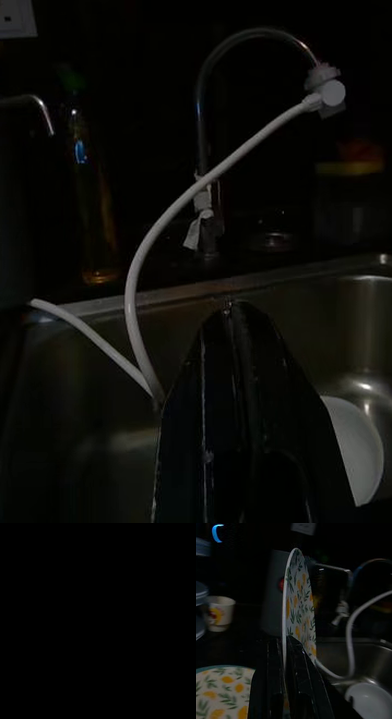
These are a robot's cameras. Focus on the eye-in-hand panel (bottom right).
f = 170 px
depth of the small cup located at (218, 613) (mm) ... 425
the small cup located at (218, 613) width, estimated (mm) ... 62
